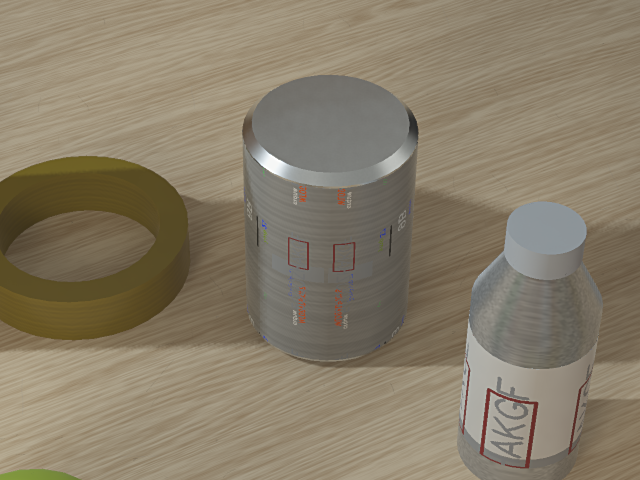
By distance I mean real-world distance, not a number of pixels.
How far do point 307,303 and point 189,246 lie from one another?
9.2cm

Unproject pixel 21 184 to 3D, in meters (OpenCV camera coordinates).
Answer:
(-0.143, -0.026, 0.805)

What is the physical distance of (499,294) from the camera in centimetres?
64.5

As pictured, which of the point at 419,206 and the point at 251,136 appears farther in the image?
the point at 419,206

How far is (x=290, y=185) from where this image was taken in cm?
68.5

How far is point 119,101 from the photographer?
89.3 cm

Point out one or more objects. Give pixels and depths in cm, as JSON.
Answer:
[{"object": "bottle", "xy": [530, 350], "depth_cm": 64.4}]

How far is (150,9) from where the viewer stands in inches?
37.66

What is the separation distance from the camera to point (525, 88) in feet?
2.97

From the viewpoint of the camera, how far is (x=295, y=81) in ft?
2.38

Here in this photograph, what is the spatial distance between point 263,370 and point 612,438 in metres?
0.15

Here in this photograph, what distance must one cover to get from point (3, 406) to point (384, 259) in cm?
17.7

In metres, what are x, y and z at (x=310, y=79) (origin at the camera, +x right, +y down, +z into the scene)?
(-0.004, -0.069, 0.726)

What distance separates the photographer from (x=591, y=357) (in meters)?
0.66

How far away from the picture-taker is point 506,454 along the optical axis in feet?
2.25

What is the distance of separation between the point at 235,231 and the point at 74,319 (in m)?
0.10

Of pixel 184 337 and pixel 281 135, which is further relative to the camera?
pixel 184 337

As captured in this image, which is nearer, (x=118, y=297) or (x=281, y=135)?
(x=281, y=135)
